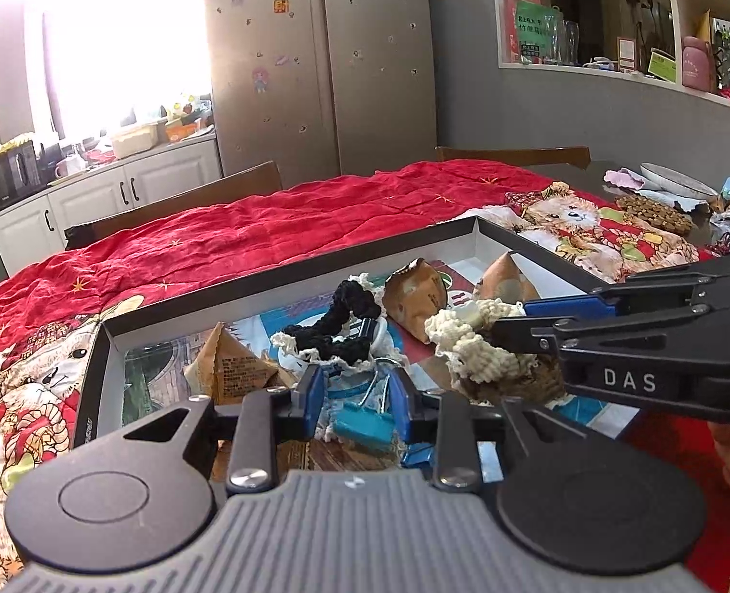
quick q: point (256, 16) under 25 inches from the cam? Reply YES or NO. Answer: NO
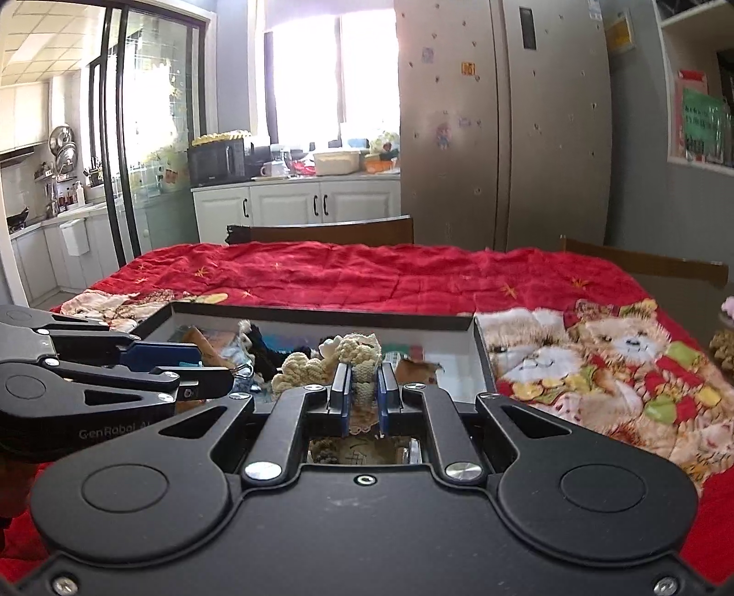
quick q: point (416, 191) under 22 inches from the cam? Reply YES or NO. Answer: NO
